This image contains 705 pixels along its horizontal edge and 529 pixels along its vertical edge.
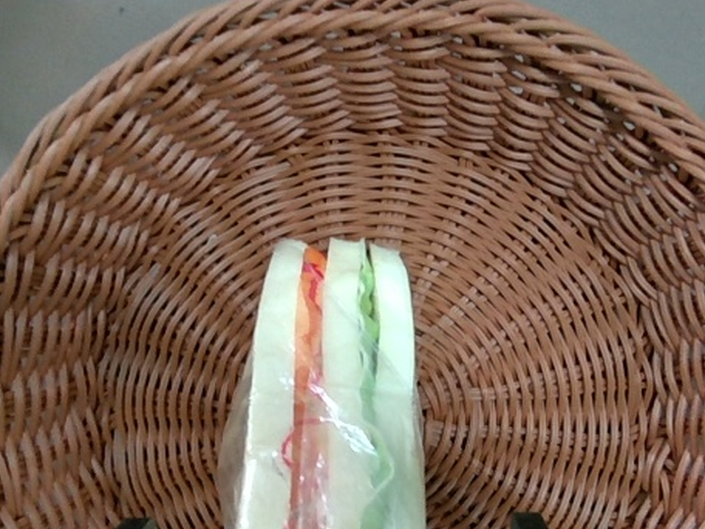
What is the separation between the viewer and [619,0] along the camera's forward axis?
24.8 centimetres

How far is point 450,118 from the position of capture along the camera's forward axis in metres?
0.227

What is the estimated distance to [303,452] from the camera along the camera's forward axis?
0.160m

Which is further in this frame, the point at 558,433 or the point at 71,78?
the point at 71,78

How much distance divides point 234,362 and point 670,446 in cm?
17.0

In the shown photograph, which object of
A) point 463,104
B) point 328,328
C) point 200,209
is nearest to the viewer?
point 328,328

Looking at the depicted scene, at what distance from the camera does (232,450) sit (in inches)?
7.11

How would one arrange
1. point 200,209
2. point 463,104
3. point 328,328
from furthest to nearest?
point 200,209 → point 463,104 → point 328,328

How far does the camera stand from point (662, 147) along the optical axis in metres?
0.187

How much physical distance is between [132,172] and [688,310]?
0.204m

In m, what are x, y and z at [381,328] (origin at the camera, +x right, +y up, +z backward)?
(0.009, -0.021, -0.191)

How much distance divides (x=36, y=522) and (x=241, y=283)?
11.3 centimetres

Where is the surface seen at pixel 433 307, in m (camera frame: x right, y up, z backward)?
(0.032, -0.017, -0.232)

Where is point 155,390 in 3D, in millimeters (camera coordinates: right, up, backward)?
(-78, -50, -237)

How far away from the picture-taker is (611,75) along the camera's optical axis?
188mm

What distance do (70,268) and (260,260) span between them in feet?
0.224

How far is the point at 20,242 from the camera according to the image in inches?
8.15

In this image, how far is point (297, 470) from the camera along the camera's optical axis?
0.156 meters

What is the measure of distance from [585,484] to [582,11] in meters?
0.191

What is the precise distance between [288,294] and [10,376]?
10.6 centimetres

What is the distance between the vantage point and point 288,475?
0.155 meters

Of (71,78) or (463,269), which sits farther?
(71,78)
